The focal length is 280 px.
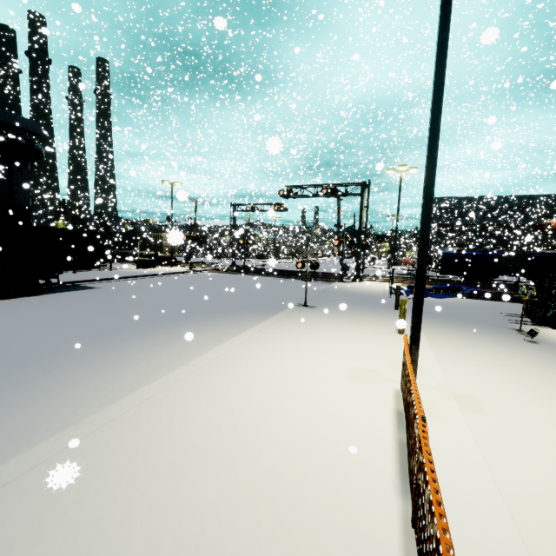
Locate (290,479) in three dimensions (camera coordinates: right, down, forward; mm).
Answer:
(145, 2326, 3201)

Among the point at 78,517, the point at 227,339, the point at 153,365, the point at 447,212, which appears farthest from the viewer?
the point at 447,212

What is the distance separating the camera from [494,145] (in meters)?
4.40

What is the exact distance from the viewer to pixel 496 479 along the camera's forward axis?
3.52 m

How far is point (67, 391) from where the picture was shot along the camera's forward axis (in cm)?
539

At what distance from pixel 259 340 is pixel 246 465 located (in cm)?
469

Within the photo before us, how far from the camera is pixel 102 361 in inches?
268

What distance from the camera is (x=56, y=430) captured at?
14.0ft

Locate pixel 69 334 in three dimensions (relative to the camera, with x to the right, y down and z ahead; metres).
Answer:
(-6.51, 1.77, 8.66)

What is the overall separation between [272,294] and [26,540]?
52.0 ft

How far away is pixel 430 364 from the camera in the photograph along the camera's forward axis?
6.78m

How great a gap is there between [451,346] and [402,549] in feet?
24.8

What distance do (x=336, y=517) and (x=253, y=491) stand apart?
89cm

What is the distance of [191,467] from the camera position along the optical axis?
3.32 meters

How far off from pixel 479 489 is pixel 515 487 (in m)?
0.67

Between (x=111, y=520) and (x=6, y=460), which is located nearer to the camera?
(x=111, y=520)

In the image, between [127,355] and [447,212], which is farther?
[447,212]

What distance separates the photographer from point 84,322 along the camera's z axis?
32.9 ft

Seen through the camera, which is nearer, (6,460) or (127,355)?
(6,460)

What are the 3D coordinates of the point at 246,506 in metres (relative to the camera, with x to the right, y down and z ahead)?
(-0.32, 2.34, 2.85)

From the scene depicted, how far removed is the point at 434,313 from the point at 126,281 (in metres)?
20.6

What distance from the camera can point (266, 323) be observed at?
976 centimetres

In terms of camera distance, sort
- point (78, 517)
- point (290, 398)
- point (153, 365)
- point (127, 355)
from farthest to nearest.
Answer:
point (127, 355) > point (153, 365) > point (290, 398) > point (78, 517)
